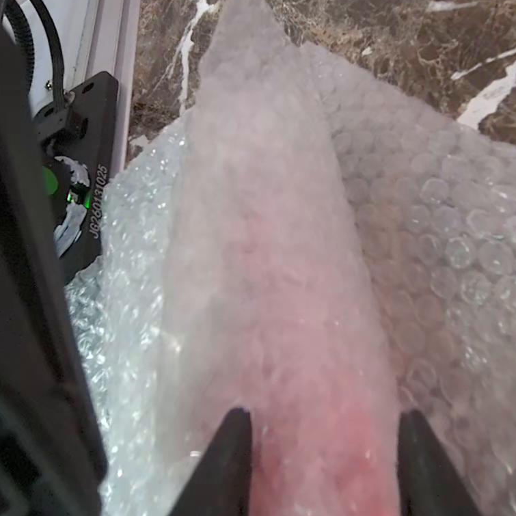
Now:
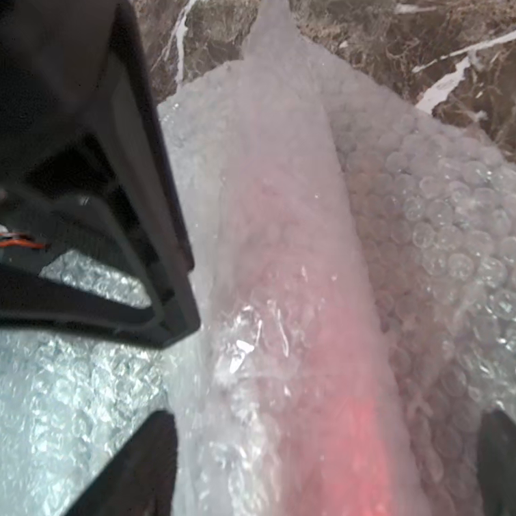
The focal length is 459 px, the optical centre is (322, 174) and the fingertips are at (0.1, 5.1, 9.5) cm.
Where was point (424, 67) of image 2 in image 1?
[466, 73]
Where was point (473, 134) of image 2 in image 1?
out of view
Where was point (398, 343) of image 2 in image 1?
[446, 433]
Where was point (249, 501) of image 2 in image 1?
out of view
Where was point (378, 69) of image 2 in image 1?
[409, 78]
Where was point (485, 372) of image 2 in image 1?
out of view
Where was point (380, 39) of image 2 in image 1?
[410, 42]
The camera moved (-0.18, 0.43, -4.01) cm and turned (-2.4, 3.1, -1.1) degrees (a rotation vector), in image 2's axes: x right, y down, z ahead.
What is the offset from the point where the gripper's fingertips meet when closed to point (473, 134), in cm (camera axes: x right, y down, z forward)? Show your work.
In image 1: out of view, so can't triangulate
Depth by eye ≈ 20.2 cm
Right of the camera ≈ 6.6 cm
Down from the camera ≈ -1.6 cm
From the fingertips = (right, down, depth) - fingertips = (6.6, -1.6, 20.2) - (0.1, 5.1, 9.5) = (6.5, -6.7, 10.7) cm
Between the fingers? no
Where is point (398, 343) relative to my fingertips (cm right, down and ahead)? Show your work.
In image 1: (446, 433)
Lens distortion: small
With the camera's turn undone = (446, 433) rotated by (2.4, -3.1, 1.1) degrees = (413, 407)
Parallax in y = 407 - 343 = 64 px
Pixels from centre = 407 - 174 = 233 px
Depth = (focal length * move down - pixels from centre * move ahead) / parallax = (459 * 0.43 - 233 * (-4.01)) / 64 = (197.37 - (-934.33)) / 64 = 1131.7 / 64 = 17.7 cm
Right of the camera ≈ 3.0 cm
Down from the camera ≈ 6.1 cm
From the fingertips = (right, down, depth) - fingertips = (3.0, 6.1, 17.7) - (0.1, 5.1, 9.5) = (2.9, 1.0, 8.2) cm
Between the fingers? no
